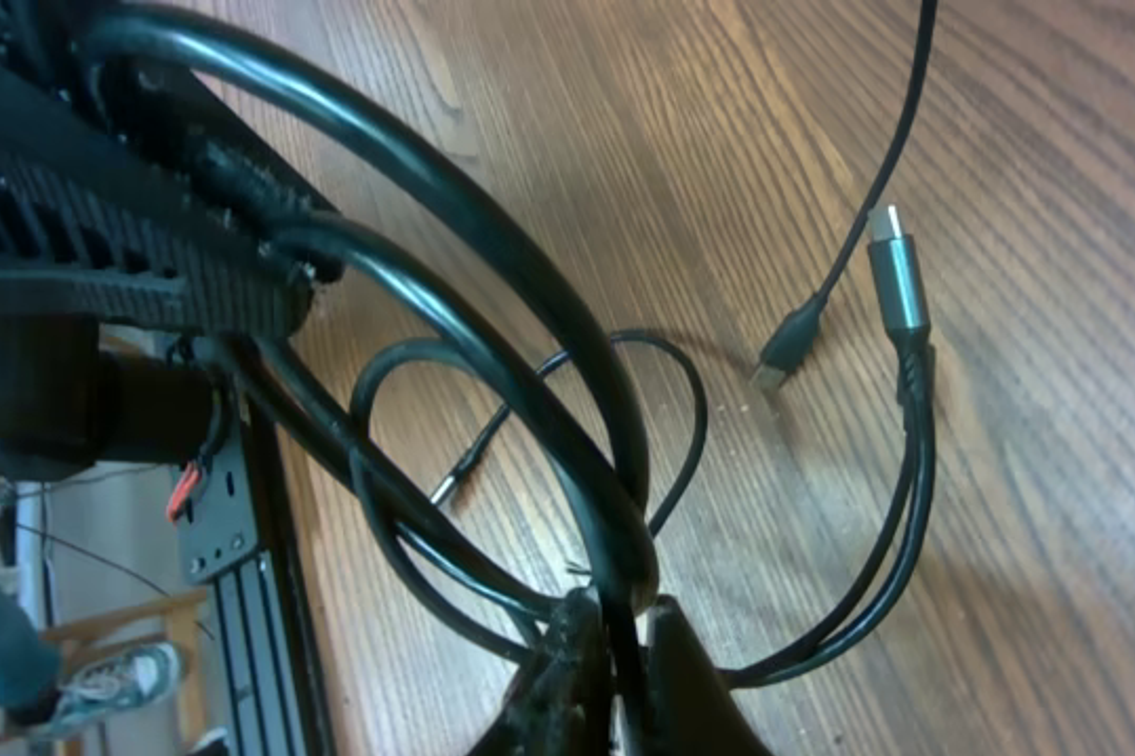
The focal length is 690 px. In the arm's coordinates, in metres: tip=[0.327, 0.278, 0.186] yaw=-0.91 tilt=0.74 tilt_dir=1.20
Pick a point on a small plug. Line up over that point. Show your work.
Small plug: pixel (786, 348)
Going straight down, the gripper lands at: (851, 549)
Gap right in the image ≈ -0.022 m
Gap up in the image ≈ 0.082 m
Image right, in the arm's axes = (cos(yaw), sin(yaw)) = (cos(-0.91), sin(-0.91)) = (0.614, -0.790)
Image up, in the arm's axes = (-sin(yaw), cos(yaw)) = (0.790, 0.614)
Move = gap right · image right + gap up · image up = -0.022 · (0.614, -0.790) + 0.082 · (0.790, 0.614) = (0.051, 0.068) m
Goal = tip + move = (0.327, 0.278) + (0.051, 0.068) = (0.378, 0.346) m
Distance to move = √(0.051² + 0.068²) = 0.085 m
Already lined up (within 0.02 m)? 0.085 ≥ 0.02, so no
